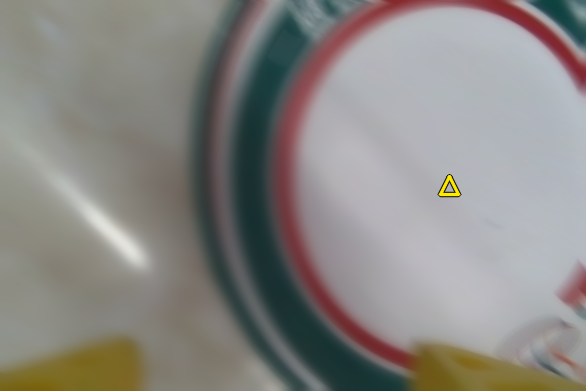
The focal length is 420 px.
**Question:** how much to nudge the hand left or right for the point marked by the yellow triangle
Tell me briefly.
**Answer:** 7.1 cm right, approximately.

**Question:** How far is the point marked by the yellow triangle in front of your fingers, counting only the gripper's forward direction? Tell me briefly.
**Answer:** Roughly 9.0 cm.

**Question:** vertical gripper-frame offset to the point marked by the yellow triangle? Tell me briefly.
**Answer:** 0.6 cm up relative to the gripper axis.

